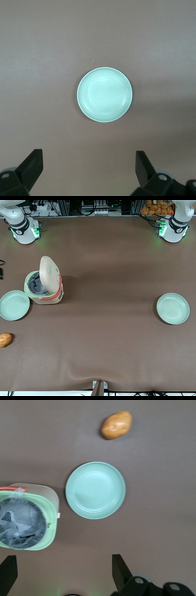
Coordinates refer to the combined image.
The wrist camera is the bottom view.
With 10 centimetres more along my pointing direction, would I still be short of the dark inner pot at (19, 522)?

Yes.

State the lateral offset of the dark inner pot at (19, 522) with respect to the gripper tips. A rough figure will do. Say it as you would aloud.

Fourteen centimetres left.

